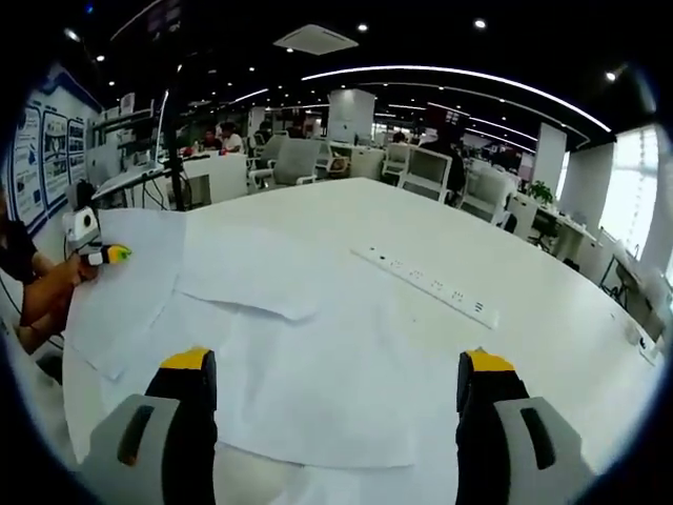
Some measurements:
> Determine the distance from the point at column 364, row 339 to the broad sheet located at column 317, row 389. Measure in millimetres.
86 millimetres
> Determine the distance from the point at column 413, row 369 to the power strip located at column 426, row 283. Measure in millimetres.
175 millimetres
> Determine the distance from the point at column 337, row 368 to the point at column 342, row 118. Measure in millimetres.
6371 millimetres
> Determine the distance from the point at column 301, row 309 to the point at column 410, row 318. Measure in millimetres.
146 millimetres
